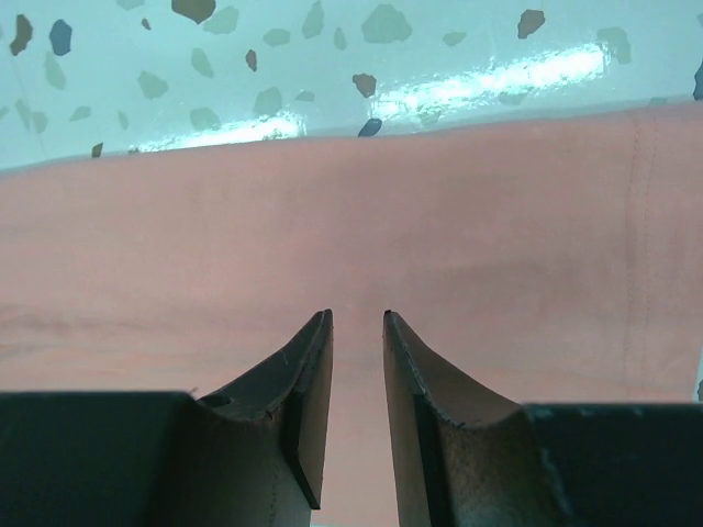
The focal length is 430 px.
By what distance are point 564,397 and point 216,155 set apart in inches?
7.79

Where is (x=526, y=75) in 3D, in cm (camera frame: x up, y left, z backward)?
(7.6, -6.5, -16.7)

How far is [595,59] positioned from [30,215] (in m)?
0.283

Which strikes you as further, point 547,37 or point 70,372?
point 70,372

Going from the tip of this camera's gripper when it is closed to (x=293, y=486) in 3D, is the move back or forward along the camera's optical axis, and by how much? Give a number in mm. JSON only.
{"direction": "back", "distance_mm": 75}

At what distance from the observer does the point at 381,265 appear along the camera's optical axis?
0.200 metres

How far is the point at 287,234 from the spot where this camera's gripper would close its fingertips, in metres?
0.074

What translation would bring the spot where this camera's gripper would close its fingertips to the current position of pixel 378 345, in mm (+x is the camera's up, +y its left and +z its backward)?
(-19, -10, -63)

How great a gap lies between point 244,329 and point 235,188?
0.239ft

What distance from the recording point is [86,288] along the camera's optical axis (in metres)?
0.238

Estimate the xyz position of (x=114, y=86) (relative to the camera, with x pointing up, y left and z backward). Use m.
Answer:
(0.087, 0.116, -0.203)

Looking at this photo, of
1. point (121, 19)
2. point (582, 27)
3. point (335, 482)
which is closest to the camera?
point (582, 27)

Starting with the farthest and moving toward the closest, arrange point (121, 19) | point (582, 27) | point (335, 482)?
point (335, 482) → point (121, 19) → point (582, 27)

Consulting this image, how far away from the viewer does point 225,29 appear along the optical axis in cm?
18.5

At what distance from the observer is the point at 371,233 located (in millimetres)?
197

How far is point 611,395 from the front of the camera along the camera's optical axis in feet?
0.640

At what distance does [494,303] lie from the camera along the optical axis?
195mm

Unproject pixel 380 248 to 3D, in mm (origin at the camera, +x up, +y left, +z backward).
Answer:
(10, -9, -198)

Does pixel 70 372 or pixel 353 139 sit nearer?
pixel 353 139

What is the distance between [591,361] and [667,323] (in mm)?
34

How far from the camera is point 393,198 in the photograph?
0.626 feet

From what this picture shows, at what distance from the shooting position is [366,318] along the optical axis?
8.25 inches

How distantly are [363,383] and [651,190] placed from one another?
15.3 centimetres

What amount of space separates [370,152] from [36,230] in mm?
190

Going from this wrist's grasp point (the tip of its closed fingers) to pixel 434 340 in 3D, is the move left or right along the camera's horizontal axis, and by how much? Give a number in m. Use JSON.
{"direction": "right", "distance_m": 0.037}

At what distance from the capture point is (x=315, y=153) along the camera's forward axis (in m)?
0.192
